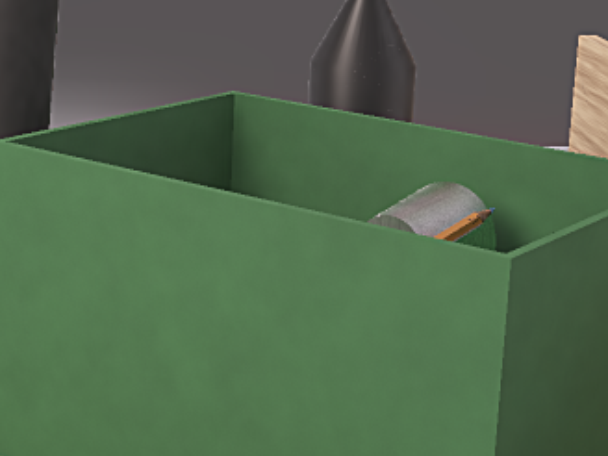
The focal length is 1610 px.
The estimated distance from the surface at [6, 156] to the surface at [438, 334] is 13 inches.
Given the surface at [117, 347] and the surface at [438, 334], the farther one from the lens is the surface at [117, 347].
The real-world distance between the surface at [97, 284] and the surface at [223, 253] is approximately 4 inches.
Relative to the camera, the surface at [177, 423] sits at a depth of 39 inches.
